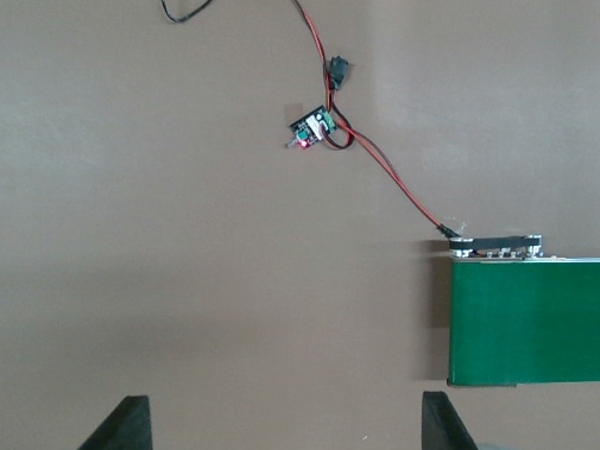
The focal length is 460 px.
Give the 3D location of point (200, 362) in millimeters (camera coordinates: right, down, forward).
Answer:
(-131, 182, 609)

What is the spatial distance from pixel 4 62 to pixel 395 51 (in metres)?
0.482

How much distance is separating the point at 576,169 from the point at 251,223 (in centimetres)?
43.0

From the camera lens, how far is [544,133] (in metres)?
0.582

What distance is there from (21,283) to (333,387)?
1.398ft

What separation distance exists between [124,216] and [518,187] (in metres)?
0.510

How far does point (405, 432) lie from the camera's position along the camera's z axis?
61.8cm

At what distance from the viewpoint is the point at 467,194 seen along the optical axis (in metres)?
0.589

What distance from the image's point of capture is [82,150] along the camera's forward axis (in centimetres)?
58.6

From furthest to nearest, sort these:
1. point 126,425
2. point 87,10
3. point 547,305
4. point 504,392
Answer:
point 504,392, point 87,10, point 547,305, point 126,425

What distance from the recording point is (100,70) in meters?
0.577

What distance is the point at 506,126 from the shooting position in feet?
1.906

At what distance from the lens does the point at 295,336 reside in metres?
0.606

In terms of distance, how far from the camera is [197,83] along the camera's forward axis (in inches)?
22.77

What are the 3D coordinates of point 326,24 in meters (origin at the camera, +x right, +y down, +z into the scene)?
(0.033, -0.249, 0.571)

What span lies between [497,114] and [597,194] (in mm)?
172

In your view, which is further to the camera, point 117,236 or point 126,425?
point 117,236

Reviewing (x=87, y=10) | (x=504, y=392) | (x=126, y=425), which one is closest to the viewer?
(x=126, y=425)

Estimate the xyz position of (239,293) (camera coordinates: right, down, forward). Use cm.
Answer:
(-7.8, 9.0, 60.2)

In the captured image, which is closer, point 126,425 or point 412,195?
point 126,425

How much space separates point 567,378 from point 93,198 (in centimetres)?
62.5

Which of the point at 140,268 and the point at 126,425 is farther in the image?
the point at 140,268

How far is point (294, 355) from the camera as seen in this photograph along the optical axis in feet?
1.997
